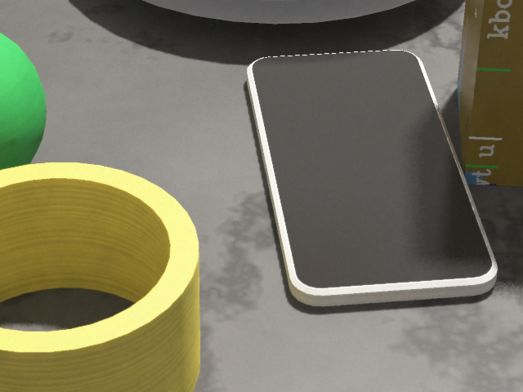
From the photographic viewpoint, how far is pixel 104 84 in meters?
0.667

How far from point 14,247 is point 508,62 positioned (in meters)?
0.188

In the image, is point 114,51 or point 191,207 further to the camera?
point 114,51

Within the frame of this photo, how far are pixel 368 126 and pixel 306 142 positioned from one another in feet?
0.088

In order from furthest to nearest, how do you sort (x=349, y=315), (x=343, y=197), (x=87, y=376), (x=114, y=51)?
(x=114, y=51)
(x=343, y=197)
(x=349, y=315)
(x=87, y=376)

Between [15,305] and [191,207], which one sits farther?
[191,207]

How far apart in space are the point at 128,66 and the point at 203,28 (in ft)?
0.143

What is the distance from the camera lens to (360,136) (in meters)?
0.625

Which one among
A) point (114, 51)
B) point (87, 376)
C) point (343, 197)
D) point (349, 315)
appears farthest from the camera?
point (114, 51)

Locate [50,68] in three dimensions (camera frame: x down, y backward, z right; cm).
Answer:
(-5.4, -67.7, -8.9)

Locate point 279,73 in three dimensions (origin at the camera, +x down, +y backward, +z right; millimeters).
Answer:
(-50, -660, 8)

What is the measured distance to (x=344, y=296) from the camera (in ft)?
1.819

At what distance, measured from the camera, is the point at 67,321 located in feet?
1.807

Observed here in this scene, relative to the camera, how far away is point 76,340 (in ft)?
1.551

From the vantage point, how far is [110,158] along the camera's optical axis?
2.054 feet

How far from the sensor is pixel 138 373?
1.601 feet

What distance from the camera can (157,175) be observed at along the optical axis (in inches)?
24.32

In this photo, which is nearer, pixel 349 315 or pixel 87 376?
pixel 87 376

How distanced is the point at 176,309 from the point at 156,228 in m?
0.044

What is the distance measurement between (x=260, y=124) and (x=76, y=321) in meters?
0.125

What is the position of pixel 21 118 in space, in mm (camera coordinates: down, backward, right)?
(-28, -573, -85)

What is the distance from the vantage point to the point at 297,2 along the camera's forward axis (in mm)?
708

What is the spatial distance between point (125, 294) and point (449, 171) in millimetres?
135
